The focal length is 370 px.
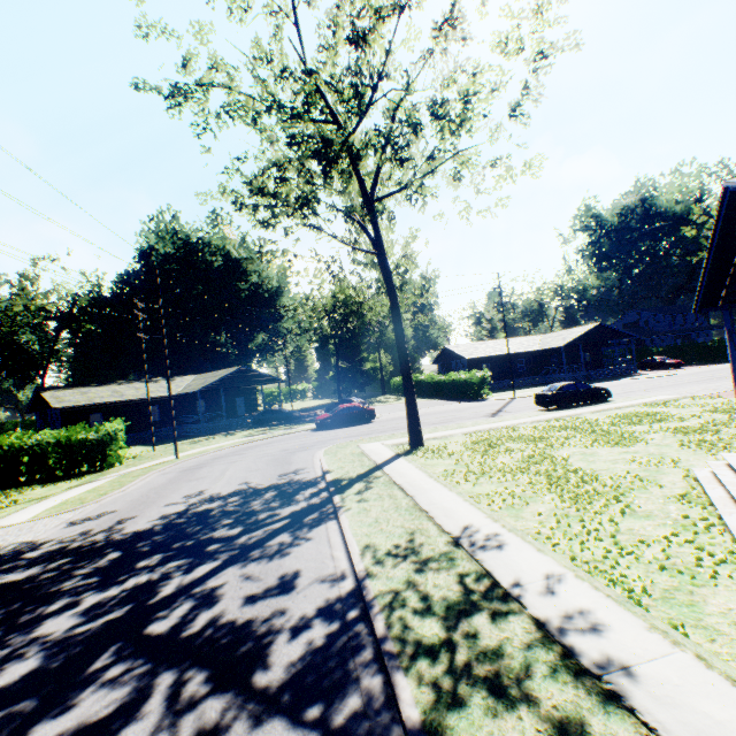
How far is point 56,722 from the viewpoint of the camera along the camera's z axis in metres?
4.40

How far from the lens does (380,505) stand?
33.2ft

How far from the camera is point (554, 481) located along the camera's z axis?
1048 cm

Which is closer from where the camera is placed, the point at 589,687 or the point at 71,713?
the point at 589,687

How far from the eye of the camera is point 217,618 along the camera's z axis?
6.09m

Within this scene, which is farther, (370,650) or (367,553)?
(367,553)

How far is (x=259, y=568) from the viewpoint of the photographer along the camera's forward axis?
7617mm

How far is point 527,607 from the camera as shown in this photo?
17.2ft

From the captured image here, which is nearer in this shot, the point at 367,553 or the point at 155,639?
the point at 155,639

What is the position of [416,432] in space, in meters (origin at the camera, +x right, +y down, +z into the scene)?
(2.34, 3.11, 17.61)

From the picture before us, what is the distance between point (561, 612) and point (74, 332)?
63640 mm

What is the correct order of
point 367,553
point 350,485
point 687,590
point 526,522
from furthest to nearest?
point 350,485 → point 526,522 → point 367,553 → point 687,590

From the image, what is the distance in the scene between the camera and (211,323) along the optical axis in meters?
53.6

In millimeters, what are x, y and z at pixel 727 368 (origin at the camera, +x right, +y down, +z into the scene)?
(35828, 57, 36688)

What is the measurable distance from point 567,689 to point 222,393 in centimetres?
3935

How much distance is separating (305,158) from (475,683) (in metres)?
18.8

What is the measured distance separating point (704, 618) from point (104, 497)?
1864cm

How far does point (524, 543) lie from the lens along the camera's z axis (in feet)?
23.2

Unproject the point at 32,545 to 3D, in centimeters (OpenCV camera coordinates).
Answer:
(-970, 514, 1065)

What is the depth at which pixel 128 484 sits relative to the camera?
673 inches

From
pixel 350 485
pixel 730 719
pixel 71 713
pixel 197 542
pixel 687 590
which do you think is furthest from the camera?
pixel 350 485

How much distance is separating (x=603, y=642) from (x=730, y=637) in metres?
1.50

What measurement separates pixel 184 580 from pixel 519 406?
25579mm
